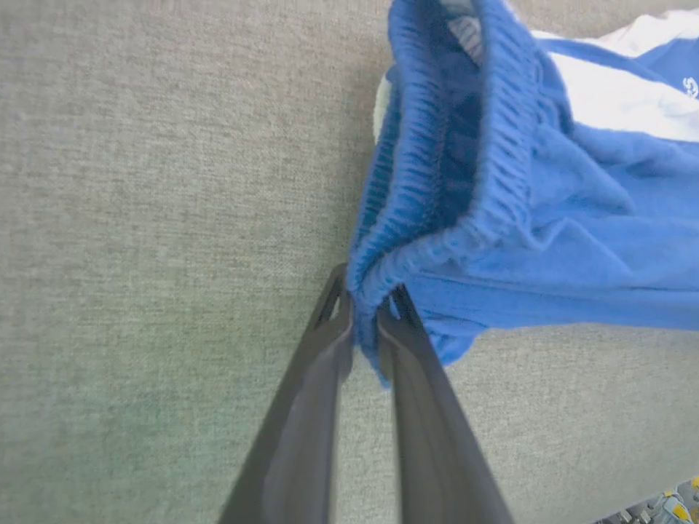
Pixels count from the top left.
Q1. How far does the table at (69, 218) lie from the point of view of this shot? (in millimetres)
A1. ~97 mm

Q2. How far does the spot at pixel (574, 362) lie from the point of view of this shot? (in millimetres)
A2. ~159 mm

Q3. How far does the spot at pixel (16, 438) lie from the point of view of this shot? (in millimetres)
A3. ~94 mm

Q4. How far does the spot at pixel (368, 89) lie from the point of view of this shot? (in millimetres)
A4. ~125 mm

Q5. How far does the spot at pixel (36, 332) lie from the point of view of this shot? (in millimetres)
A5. ~95 mm

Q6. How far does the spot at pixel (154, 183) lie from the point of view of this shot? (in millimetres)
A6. ~104 mm

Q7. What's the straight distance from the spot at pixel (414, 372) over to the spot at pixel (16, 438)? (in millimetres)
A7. ~109 mm

